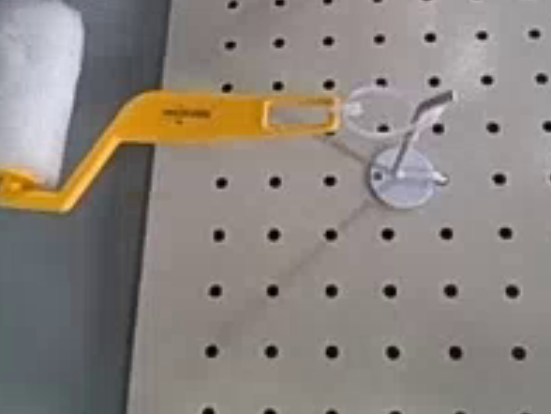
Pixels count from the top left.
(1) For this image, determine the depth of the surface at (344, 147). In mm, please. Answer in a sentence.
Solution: The surface at (344, 147) lies at roughly 326 millimetres from the camera.
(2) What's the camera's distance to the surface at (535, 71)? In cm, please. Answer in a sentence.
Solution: Seen from the camera, the surface at (535, 71) lies at a depth of 32.8 centimetres.
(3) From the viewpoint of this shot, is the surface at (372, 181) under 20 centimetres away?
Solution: no
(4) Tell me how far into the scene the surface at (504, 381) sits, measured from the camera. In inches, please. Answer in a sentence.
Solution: The range from the camera to the surface at (504, 381) is 11.1 inches.
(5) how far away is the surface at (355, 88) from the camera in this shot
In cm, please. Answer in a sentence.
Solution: The estimated depth of the surface at (355, 88) from the camera is 33.6 centimetres.
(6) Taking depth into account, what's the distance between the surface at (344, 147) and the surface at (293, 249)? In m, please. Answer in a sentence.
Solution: Measured in 3D, the distance from the surface at (344, 147) to the surface at (293, 249) is 0.062 metres.
